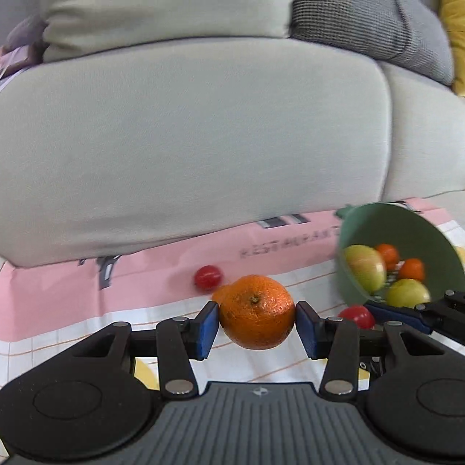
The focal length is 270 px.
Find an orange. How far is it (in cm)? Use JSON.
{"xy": [257, 308], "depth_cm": 13.2}
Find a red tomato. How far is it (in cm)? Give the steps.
Location: (208, 276)
Opposite edges: (198, 287), (218, 268)
Apparent size = √((218 − 198)² + (287 − 268)²) = 28 px
Physical size ≈ 3.5 cm
Depth = focal length × physical size / apparent size = 270 × 3.5 / 28 = 33.8 cm
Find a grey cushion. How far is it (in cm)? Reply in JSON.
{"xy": [401, 33], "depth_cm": 37.9}
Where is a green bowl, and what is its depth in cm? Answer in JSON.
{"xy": [370, 224], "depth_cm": 37.8}
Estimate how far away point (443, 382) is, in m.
0.05
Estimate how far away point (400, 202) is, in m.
0.55
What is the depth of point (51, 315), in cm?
27.3
